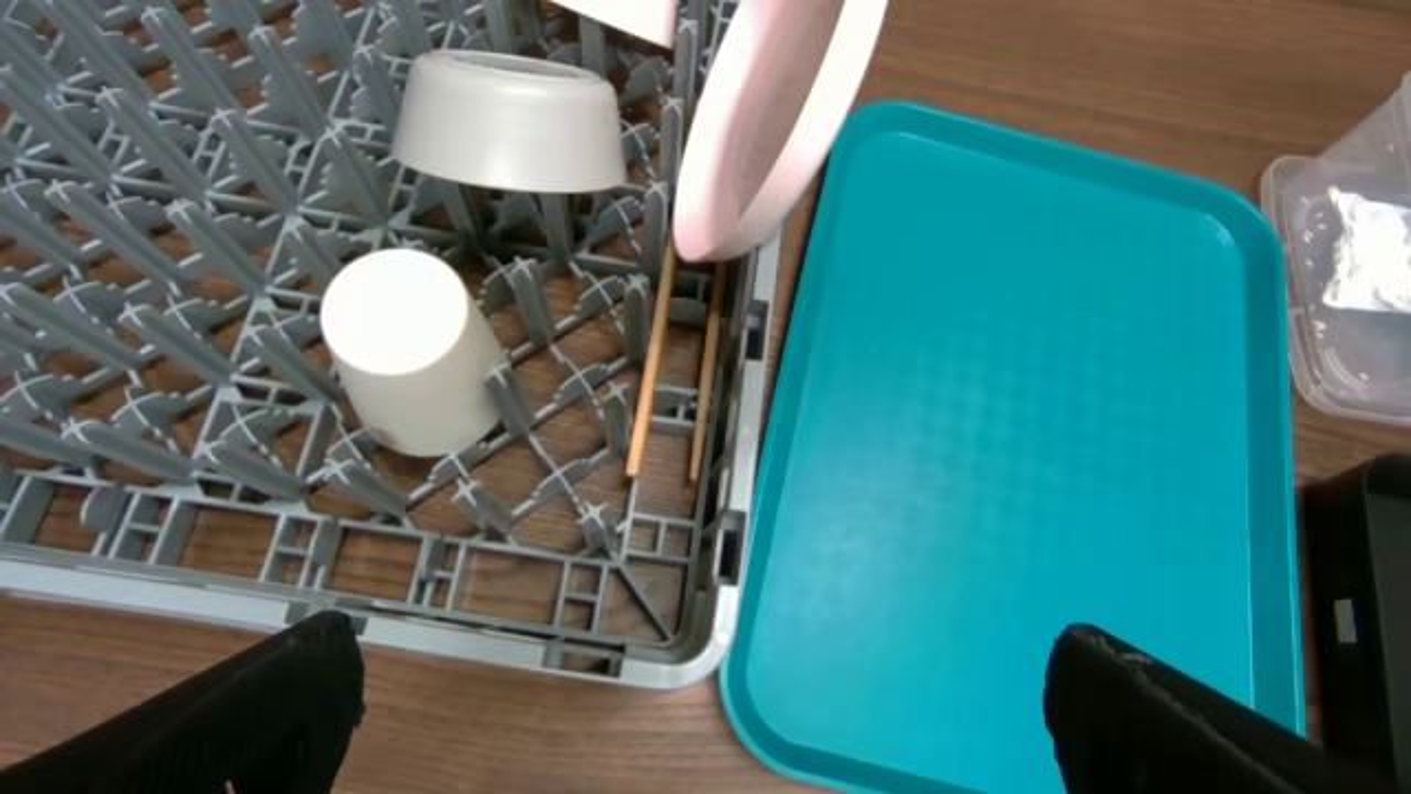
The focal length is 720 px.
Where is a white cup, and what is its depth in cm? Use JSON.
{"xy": [408, 349], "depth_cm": 27.9}
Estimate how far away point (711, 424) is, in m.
0.388
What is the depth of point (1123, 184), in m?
0.480
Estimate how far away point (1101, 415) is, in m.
0.426
